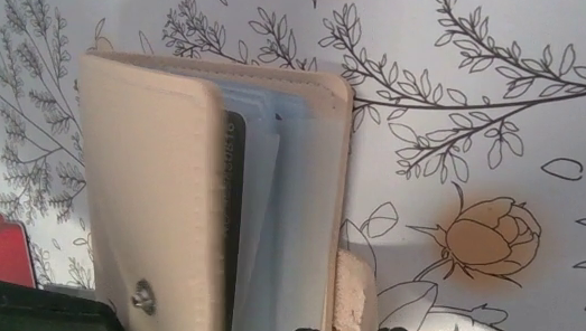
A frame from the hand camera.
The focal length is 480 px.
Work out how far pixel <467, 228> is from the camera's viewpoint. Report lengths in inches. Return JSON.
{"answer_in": 3.8}

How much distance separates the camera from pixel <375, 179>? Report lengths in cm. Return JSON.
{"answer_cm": 10.7}

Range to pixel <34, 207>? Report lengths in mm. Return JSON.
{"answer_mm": 205}

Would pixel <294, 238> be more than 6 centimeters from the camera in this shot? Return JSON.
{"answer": true}

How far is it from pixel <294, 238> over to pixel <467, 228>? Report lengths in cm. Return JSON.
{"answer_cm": 3.7}

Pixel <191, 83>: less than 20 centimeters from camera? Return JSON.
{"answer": true}

